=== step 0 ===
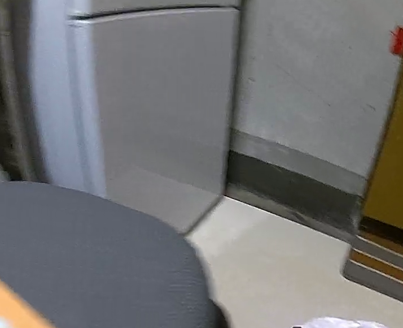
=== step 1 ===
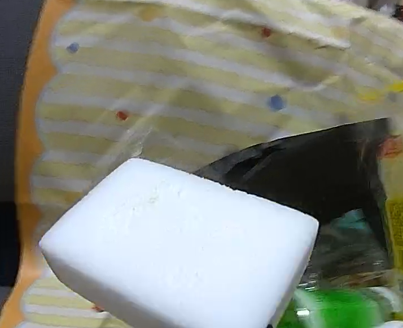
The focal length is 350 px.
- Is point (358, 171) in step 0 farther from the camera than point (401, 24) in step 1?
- yes
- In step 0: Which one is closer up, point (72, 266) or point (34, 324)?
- point (34, 324)
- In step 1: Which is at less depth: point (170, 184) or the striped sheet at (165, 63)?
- point (170, 184)
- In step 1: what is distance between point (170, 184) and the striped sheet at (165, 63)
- roughly 188 millimeters
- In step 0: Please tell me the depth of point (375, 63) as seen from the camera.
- roughly 811 millimeters
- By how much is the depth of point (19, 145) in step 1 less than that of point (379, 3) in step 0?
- 440 millimeters
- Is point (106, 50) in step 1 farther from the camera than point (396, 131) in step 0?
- no
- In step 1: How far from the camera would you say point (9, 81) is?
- roughly 287 millimeters
